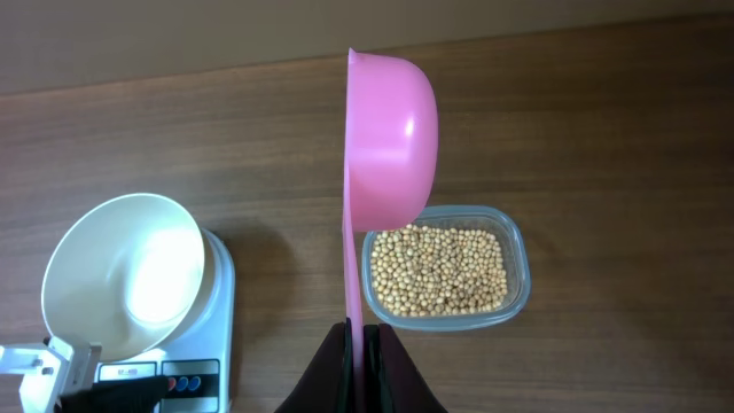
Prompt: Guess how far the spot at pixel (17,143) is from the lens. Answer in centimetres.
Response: 56.8 cm, roughly.

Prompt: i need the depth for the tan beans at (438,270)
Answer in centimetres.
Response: It's about 38.7 cm away.

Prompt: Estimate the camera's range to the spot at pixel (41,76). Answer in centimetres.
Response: The depth is 57.4 cm.

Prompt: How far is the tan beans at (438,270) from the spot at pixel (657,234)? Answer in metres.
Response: 0.267 m or so.

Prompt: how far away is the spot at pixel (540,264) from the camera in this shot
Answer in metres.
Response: 0.426 m or so.

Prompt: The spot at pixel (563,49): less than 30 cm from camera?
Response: No

